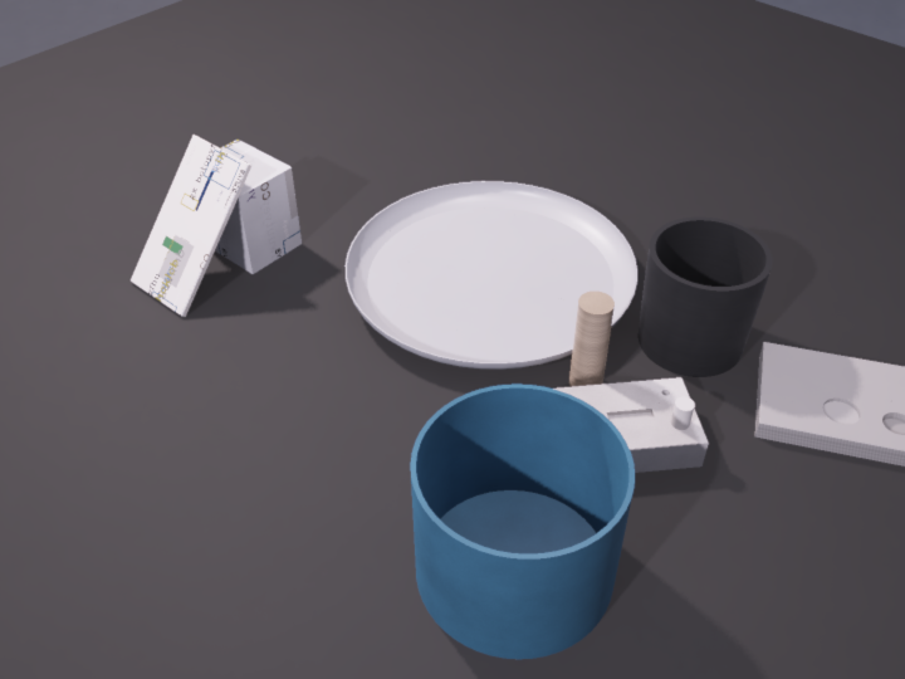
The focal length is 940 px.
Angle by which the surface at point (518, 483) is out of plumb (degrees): 0 deg
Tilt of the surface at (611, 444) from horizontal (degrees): 90 deg
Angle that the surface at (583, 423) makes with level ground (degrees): 90 deg
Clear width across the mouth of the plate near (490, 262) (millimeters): 220 mm
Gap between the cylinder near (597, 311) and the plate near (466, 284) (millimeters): 5 mm
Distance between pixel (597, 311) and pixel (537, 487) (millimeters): 117 mm
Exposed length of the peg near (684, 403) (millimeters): 18 mm
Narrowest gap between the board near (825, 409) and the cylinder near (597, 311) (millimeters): 104 mm
